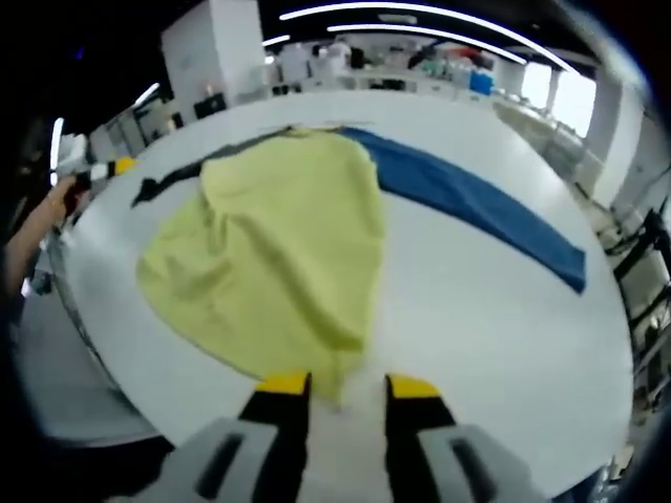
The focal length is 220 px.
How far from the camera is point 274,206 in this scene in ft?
0.67

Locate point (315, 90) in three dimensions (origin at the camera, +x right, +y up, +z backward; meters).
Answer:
(-0.291, 1.869, -1.725)

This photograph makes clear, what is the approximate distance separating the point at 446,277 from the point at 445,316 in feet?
0.10

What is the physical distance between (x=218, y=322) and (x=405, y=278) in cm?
14.0

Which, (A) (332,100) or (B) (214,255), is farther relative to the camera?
(A) (332,100)

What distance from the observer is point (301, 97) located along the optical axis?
660 millimetres

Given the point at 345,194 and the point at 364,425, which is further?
the point at 345,194

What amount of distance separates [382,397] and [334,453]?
0.146 ft

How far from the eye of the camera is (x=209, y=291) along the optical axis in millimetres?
158

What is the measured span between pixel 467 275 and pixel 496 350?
61mm

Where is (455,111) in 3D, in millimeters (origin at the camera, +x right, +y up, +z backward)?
(354, 497, -493)

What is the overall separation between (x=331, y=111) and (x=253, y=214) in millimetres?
447

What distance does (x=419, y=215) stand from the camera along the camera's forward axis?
0.18 meters

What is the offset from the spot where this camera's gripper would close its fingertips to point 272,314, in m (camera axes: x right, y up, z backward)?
(-0.060, 0.024, -0.017)

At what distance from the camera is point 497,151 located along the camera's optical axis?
29.9 centimetres

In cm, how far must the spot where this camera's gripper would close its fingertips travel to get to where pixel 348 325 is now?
2.3

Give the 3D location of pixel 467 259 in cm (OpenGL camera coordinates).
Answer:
(9.8, 0.8, -15.5)

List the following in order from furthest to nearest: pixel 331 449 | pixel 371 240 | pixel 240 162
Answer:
pixel 240 162
pixel 371 240
pixel 331 449

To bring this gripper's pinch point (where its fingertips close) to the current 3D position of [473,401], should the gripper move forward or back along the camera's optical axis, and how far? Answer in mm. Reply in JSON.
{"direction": "back", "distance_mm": 28}

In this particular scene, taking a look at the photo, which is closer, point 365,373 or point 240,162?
point 365,373

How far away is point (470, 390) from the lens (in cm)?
10.4

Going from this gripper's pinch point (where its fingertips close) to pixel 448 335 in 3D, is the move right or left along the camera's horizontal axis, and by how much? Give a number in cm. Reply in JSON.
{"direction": "right", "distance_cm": 5.6}

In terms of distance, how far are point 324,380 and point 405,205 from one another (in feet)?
0.53

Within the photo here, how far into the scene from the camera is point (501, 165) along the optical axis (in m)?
0.26

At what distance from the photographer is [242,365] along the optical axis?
12.4 cm

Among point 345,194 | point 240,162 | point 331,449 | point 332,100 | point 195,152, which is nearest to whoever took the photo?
point 331,449

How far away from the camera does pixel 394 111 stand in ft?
1.45
